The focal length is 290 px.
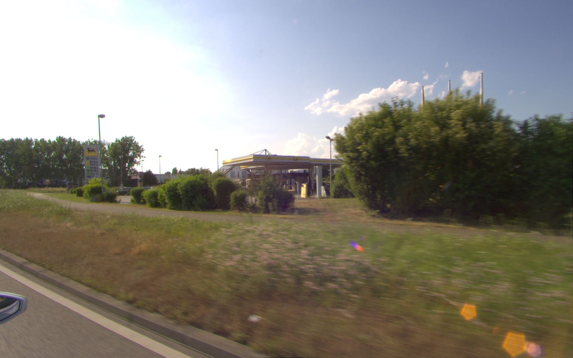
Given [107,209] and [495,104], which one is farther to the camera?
[107,209]

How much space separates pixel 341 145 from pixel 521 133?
538cm

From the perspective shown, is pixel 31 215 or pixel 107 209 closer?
pixel 31 215

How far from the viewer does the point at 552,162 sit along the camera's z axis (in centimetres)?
789

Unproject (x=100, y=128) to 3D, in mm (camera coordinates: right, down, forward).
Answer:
(-17914, -5175, 28153)

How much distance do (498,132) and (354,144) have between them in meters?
4.26

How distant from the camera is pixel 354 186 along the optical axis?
1157 cm

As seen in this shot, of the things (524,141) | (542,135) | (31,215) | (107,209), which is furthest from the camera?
(107,209)

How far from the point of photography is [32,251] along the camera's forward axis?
609cm

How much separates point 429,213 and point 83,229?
11.6m

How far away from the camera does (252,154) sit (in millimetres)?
53587

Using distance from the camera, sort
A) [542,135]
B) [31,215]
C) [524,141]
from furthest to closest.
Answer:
[31,215]
[542,135]
[524,141]

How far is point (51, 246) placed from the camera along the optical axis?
638 centimetres

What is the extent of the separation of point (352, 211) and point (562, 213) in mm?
6604

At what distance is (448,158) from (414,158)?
92 centimetres

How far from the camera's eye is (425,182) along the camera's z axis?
9.41m

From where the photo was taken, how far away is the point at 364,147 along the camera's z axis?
1008 centimetres

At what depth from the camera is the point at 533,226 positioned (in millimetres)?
8504

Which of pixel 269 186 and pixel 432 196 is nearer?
pixel 432 196

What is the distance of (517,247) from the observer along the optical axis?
16.7ft

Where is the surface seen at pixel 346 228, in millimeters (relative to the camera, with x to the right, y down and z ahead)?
(1232, 879, 6024)

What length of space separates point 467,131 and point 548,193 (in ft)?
8.99

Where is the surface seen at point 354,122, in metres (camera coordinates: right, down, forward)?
(2.52, -2.22, 10.91)
